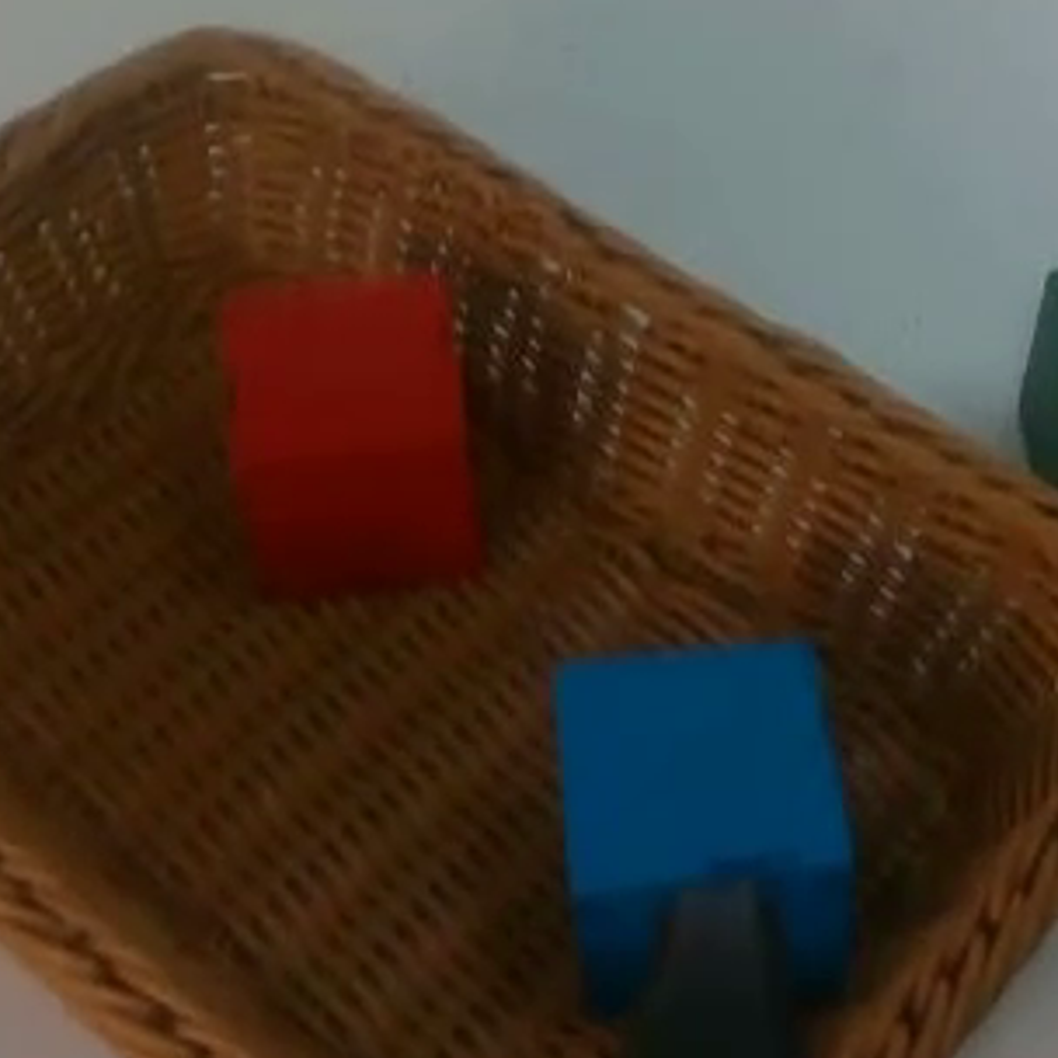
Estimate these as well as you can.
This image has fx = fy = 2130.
Should the operator aim the camera further left or right to push the red cube at (349, 436) out of the frame sooner?
Answer: right
After applying np.flipud to the image, which would appear higher, the blue cube at (697, 767) or the red cube at (349, 436)?
Answer: the blue cube
If the red cube at (349, 436) were packed so it is in the same image column as the blue cube at (697, 767), would that mean pushing it right?
Answer: yes
If the blue cube at (697, 767) gets towed away from the middle of the image, which side goes first, right or left?
Answer: right
A graduated filter darkens the photo progressively toward its bottom edge. Which of the red cube at (349, 436) or the blue cube at (697, 767) gets darkened more?
Answer: the blue cube
